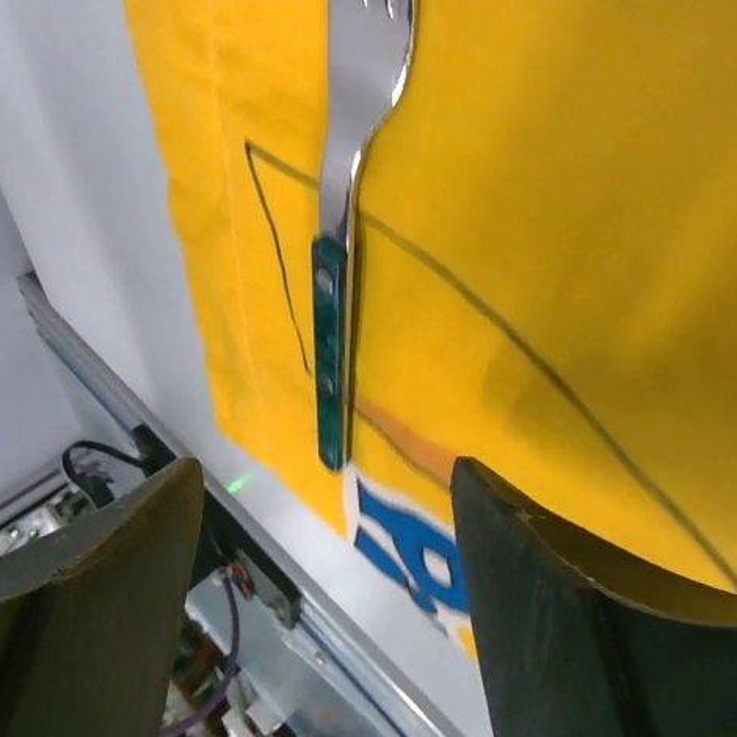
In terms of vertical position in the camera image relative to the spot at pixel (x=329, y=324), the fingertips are further down.
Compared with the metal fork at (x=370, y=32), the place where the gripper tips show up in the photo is lower.
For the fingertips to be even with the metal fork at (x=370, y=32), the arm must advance 5.5 cm.
